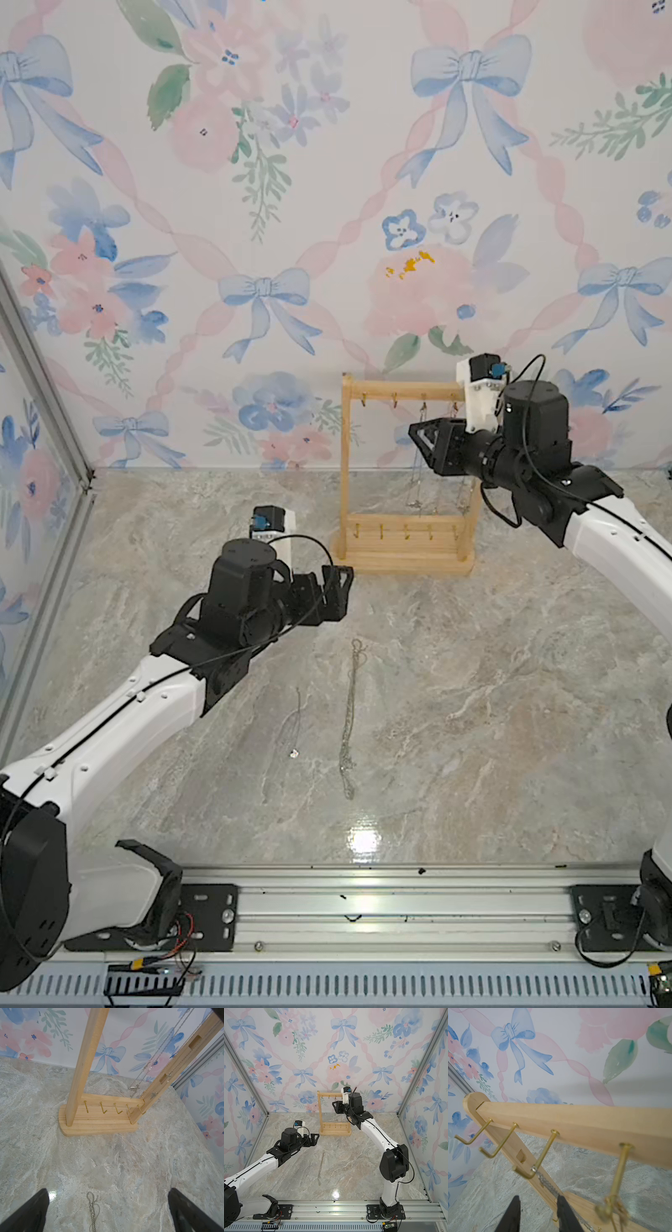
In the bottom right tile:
Question: Please say distance from gripper finger tip until the jewelry display stand at x=606, y=1122.
1) 14.8cm
2) 6.8cm
Answer: 2

